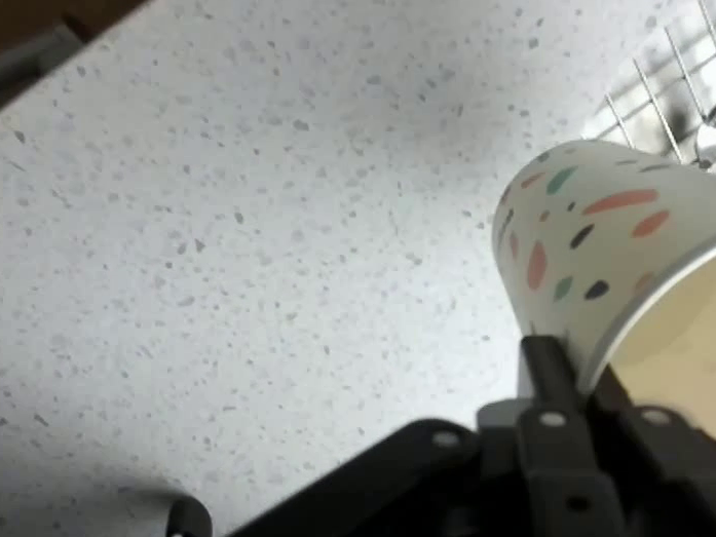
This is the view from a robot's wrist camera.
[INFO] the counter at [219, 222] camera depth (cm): 26.6
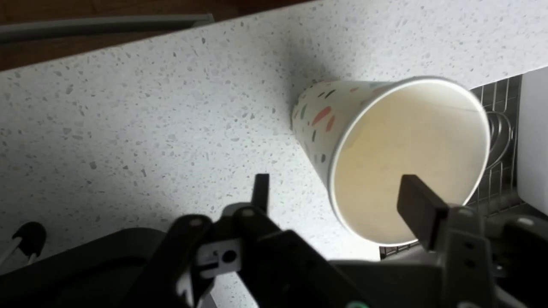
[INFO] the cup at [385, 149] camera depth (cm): 22.3
